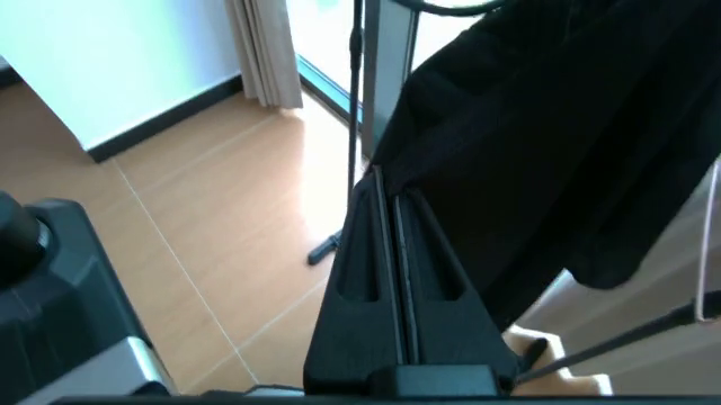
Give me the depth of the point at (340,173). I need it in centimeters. 160.1
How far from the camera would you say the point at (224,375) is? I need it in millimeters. 1133
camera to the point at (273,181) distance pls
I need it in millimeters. 1559
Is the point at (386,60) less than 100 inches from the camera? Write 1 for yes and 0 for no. 1
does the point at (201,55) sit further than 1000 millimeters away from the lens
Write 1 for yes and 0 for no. 1
